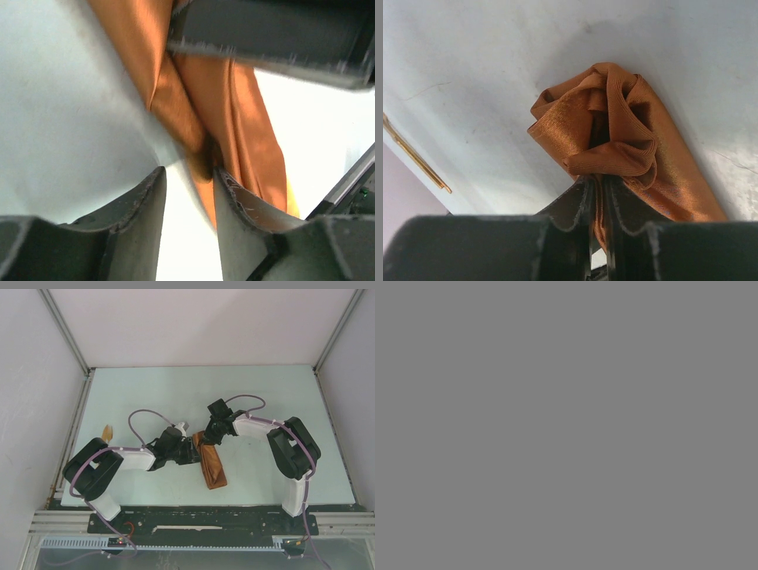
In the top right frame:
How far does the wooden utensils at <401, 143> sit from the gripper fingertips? 410 mm
